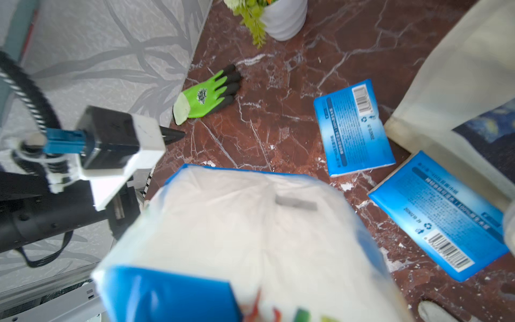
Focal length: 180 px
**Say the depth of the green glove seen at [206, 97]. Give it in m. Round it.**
approximately 0.51 meters

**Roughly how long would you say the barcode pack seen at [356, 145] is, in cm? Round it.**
approximately 13 centimeters

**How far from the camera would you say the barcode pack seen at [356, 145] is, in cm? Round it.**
approximately 28 centimeters

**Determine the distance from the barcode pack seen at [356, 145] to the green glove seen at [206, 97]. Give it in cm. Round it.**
approximately 40 centimeters

